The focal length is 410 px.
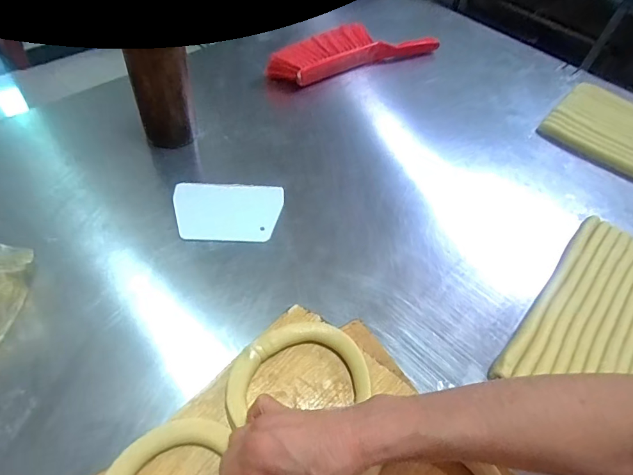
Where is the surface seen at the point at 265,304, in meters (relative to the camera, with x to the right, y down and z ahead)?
(-0.062, 0.081, 0.499)

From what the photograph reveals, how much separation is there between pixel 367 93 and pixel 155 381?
0.64 meters

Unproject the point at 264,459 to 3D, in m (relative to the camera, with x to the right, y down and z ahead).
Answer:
(-0.038, 0.161, 0.298)

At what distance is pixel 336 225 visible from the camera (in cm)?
58.1

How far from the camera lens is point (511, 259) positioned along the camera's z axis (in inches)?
26.52

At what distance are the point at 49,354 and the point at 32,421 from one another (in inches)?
2.60

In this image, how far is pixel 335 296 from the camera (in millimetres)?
511

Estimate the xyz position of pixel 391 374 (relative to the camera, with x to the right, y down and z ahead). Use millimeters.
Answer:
(81, 148, 443)

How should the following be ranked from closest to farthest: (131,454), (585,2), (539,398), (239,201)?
(539,398), (131,454), (239,201), (585,2)

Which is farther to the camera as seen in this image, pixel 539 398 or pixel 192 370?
pixel 192 370

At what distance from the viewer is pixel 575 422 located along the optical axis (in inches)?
10.39

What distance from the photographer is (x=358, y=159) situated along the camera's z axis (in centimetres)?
67.8

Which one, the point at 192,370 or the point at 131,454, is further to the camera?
the point at 192,370

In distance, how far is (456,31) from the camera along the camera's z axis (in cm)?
100.5

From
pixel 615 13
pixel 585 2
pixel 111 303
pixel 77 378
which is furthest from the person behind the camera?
pixel 585 2

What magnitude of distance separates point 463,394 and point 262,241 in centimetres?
32.5

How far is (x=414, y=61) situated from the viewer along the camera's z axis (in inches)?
36.18

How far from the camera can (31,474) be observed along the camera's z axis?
0.36 m

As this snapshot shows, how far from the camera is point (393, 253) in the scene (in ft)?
1.84

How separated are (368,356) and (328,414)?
151 mm

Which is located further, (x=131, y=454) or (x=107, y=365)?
(x=107, y=365)

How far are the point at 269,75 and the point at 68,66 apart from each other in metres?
1.93

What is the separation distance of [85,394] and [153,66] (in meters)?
0.40
